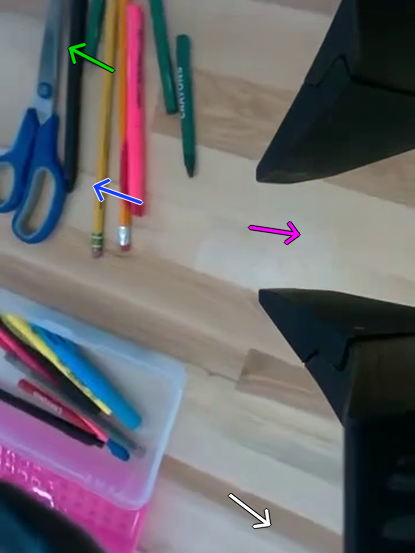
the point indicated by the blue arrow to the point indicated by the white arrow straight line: 32.1 cm.
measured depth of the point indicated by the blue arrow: 28.4 cm.
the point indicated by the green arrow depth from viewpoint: 25.4 cm.
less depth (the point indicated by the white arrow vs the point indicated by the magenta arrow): The point indicated by the magenta arrow.
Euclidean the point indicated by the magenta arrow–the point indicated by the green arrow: 20.3 cm.
